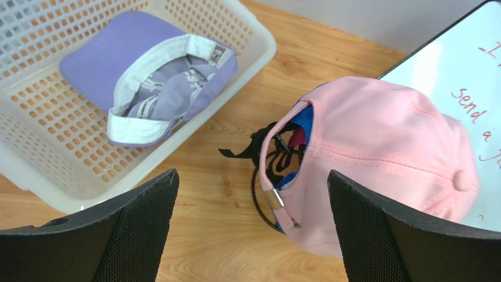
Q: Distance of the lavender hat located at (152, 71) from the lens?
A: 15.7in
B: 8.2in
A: A
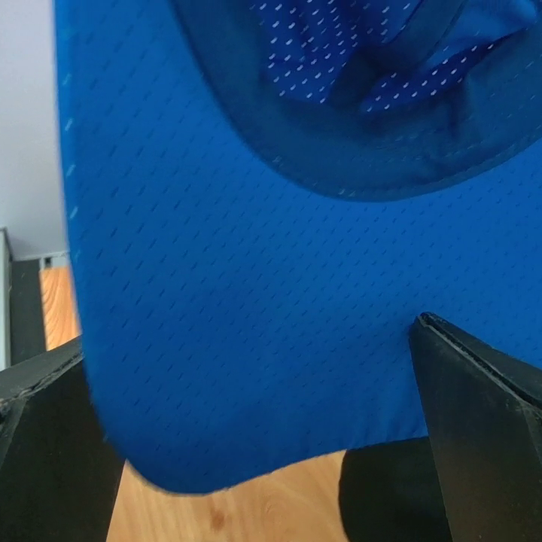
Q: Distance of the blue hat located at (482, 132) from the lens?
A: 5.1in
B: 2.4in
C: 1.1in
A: A
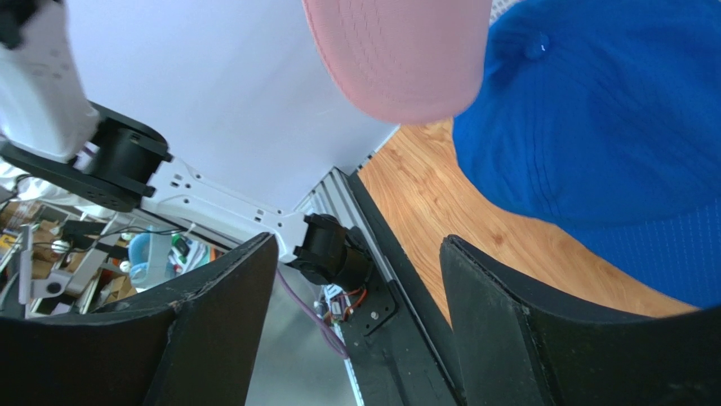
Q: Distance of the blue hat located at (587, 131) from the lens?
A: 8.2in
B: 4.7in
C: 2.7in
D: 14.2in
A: A
